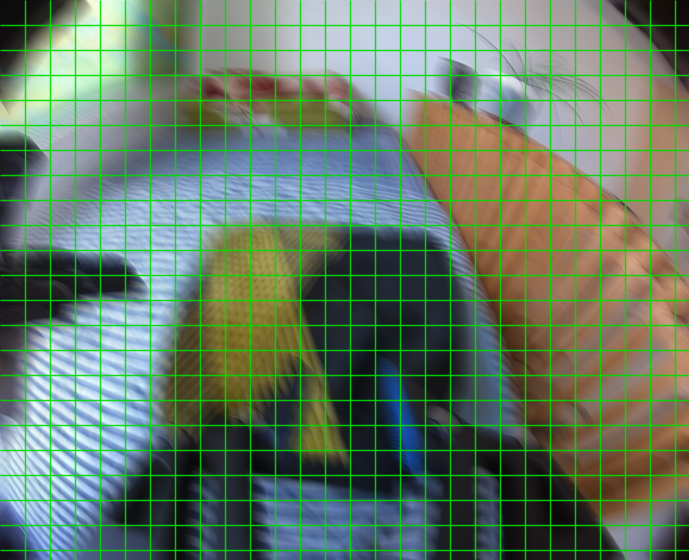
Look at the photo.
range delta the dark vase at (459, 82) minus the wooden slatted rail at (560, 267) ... 70.8 centimeters.
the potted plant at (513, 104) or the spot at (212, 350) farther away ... The potted plant at (513, 104).
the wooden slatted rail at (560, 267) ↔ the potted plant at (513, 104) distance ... 80.3 centimeters.
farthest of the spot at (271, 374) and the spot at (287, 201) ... The spot at (287, 201).
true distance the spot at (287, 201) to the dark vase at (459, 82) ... 121.3 centimeters.
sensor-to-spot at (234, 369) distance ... 16.9 centimeters.
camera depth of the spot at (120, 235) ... 41.5 centimeters.
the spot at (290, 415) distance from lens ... 8.2 centimeters.
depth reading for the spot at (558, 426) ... 22.4 centimeters.
